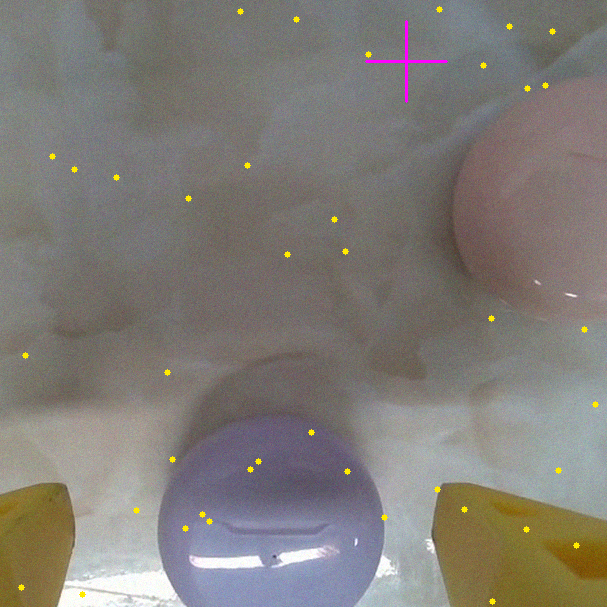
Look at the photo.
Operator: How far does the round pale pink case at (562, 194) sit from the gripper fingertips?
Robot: The round pale pink case at (562, 194) is 8.4cm away.
